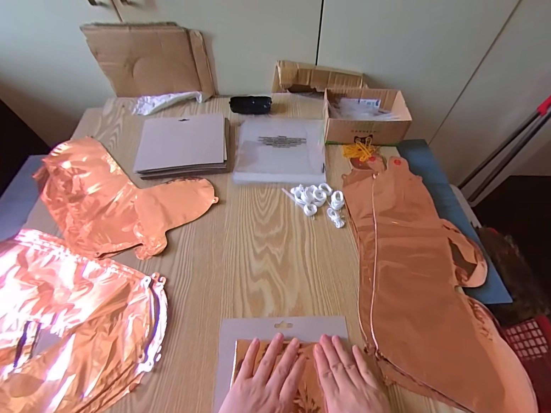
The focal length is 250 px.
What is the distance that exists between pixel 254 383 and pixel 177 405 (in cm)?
11.3

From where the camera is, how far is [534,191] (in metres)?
1.71

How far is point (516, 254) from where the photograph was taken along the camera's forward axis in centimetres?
67.2

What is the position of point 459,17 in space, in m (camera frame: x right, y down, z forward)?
(0.481, -0.495, 0.664)

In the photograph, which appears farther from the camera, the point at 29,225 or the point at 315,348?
the point at 29,225

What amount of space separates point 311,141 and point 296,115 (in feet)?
0.38

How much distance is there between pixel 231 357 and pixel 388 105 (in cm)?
65.9

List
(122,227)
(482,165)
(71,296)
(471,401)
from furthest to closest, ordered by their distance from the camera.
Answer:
1. (482,165)
2. (122,227)
3. (71,296)
4. (471,401)

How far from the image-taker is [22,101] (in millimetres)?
930

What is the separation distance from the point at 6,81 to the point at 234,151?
35.55 inches

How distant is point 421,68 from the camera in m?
0.78

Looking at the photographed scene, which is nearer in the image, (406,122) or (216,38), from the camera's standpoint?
(406,122)

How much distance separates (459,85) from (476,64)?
0.07 meters

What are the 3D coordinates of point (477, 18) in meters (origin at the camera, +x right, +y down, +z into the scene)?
(0.516, -0.480, 0.648)

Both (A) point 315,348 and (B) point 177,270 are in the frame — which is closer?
(A) point 315,348

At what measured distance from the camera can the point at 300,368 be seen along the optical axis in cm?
35.1

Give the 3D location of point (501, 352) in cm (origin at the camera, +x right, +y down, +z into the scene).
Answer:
(33.0, 21.4, 37.1)

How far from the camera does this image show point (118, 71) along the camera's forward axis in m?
0.69

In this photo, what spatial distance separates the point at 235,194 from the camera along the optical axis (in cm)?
54.4

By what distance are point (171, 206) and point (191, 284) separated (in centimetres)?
17.2

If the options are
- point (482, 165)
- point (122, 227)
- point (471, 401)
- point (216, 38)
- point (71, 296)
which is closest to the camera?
point (471, 401)

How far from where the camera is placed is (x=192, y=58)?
2.218 feet

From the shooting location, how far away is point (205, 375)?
1.191 ft
